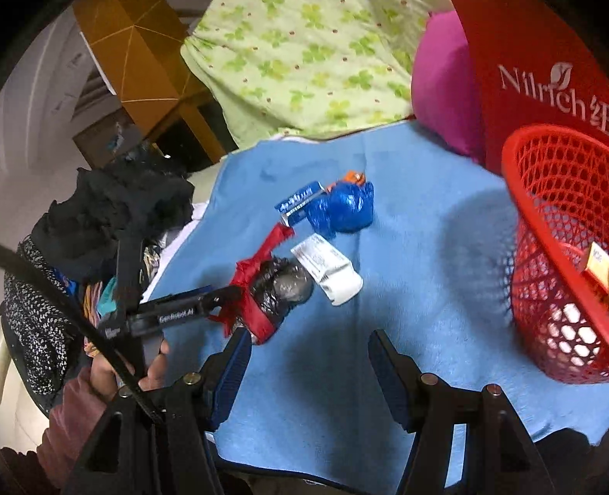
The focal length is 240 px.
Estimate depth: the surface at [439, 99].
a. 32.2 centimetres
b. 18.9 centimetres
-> a
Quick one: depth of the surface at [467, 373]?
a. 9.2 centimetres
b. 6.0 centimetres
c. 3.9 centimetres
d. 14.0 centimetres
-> d
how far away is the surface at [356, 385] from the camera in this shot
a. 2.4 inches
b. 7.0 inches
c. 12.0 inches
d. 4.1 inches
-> b
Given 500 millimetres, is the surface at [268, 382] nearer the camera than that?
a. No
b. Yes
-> b
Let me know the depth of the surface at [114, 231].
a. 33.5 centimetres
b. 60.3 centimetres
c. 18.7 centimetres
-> b
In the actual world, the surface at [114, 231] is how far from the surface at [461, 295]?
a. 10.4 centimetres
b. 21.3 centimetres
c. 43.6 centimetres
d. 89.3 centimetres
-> d
